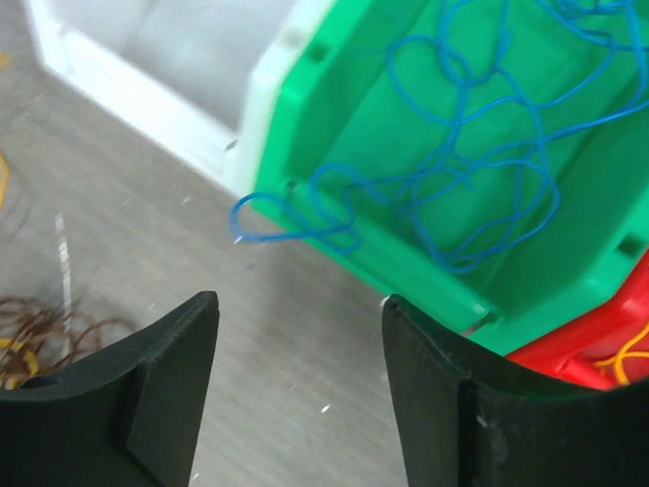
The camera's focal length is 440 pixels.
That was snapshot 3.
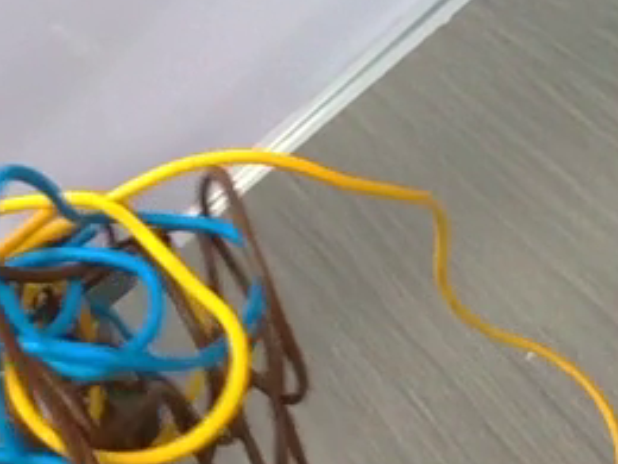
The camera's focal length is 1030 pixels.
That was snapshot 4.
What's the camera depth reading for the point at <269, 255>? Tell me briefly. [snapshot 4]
57.8 centimeters.
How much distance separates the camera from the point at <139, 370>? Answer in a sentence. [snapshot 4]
It's roughly 13.1 centimeters from the lens.
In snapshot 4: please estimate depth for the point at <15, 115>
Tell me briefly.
63.8 centimeters from the camera.
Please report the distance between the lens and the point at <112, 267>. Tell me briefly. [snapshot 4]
Around 13.9 centimeters.
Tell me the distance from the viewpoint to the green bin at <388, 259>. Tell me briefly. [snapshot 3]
Approximately 17.5 centimeters.
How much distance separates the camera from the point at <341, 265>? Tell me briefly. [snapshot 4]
Roughly 54.5 centimeters from the viewpoint.
